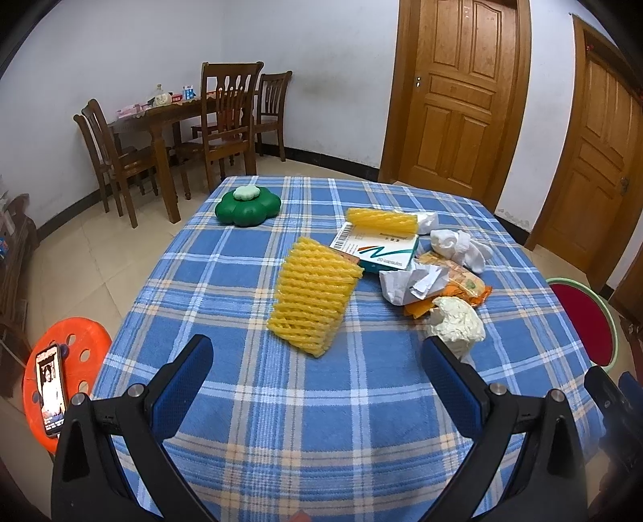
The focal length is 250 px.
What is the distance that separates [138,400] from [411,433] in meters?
0.168

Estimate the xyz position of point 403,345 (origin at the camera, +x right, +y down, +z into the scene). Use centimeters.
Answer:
(7.4, 6.9, 19.8)

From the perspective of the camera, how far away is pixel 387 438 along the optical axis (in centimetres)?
13.7

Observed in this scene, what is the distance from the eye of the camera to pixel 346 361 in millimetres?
186

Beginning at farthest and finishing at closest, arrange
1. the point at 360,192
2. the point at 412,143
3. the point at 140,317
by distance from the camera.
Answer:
the point at 412,143 > the point at 360,192 > the point at 140,317

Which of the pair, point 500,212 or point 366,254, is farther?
point 500,212

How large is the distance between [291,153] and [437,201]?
2.115 metres

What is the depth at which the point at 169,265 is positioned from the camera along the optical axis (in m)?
0.258

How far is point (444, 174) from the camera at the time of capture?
174.9 cm

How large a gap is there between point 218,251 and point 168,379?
0.232 meters

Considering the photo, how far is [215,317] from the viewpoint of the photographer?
8.27 inches

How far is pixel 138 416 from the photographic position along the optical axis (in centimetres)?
4.7

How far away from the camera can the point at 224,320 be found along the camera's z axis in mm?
209

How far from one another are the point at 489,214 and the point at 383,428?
0.480 m

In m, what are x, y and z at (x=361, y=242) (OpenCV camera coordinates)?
(0.046, -0.025, 0.259)

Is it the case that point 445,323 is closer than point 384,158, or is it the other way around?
point 445,323

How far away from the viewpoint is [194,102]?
1006mm

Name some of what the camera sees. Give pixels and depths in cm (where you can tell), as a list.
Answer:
- big yellow foam net [313, 295]
- cream paper wad [456, 323]: 14.8 cm
- counter [249, 401]: 15.5 cm
- capsule box [377, 247]: 24.9 cm
- green flower-shaped box [247, 207]: 31.6 cm
- orange snack wrapper [462, 282]: 22.9 cm
